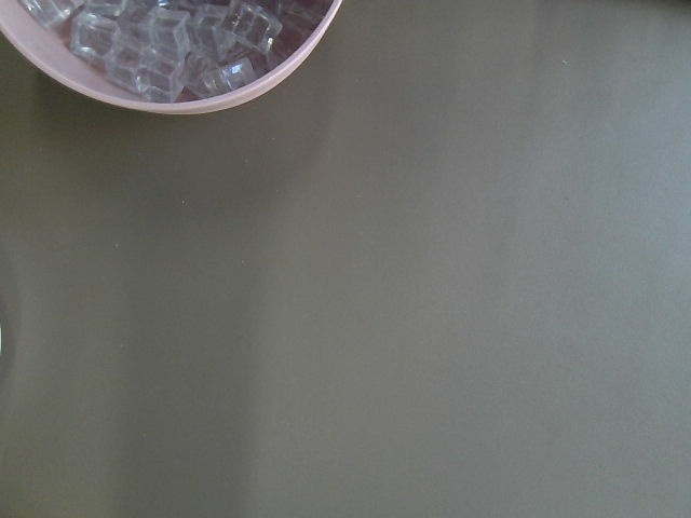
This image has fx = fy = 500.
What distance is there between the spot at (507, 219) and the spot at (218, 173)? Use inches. Looks like 8.1 in.
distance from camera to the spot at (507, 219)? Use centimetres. Looks like 35.4 cm.
